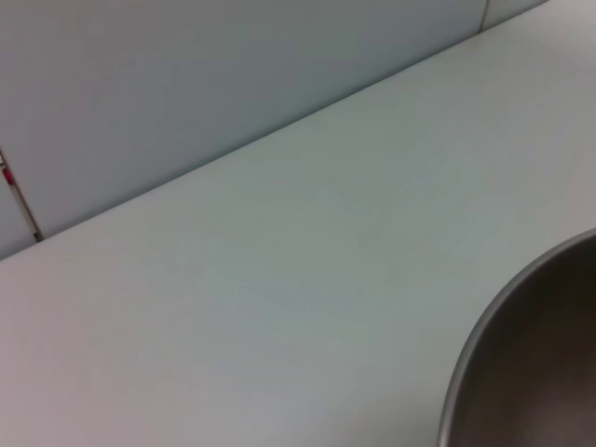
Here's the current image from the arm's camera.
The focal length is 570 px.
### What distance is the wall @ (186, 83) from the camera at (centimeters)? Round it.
33

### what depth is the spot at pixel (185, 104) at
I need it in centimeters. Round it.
34

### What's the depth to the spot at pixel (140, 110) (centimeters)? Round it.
32

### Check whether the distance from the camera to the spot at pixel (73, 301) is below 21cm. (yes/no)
No

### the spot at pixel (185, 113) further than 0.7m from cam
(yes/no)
No

